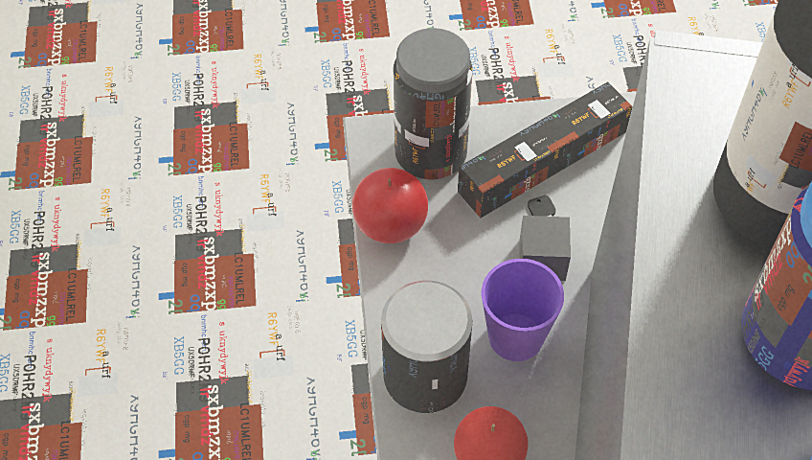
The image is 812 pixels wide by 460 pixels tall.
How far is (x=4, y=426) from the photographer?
1958mm

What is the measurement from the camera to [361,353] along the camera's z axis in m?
2.027

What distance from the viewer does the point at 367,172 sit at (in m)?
1.184

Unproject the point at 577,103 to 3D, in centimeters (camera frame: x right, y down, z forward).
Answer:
(16.7, -12.3, 117.3)

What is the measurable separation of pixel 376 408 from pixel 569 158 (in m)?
0.316

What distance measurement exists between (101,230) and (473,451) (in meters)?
1.340

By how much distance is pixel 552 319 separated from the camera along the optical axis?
100.7cm

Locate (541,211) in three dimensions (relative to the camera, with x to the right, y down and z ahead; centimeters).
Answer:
(13.0, -1.8, 115.4)

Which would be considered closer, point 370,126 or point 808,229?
point 808,229

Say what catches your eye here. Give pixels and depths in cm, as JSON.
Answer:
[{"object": "jar", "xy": [432, 103], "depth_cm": 107.1}, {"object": "cup", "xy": [520, 306], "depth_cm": 108.6}]

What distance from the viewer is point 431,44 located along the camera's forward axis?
1076 mm

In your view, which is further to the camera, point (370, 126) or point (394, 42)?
point (394, 42)

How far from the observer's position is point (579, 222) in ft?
3.778

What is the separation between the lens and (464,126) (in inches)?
44.47

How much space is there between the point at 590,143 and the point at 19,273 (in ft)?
4.198

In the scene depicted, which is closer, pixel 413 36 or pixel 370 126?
pixel 413 36

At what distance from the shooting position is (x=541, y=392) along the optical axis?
105.7cm

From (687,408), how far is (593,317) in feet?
1.092
